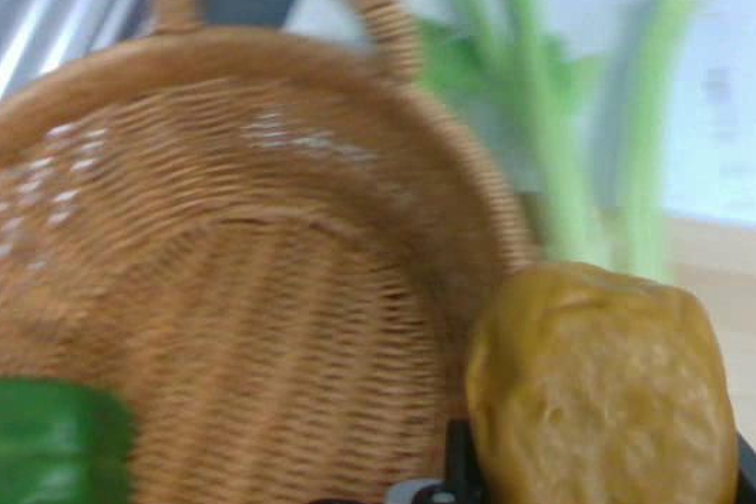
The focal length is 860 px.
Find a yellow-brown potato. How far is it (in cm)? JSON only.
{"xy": [602, 415], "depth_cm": 14.9}
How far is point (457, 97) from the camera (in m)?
0.385
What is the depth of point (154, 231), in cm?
38.0
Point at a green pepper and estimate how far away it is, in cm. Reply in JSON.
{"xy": [61, 436], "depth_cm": 30.5}
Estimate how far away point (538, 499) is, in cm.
14.3
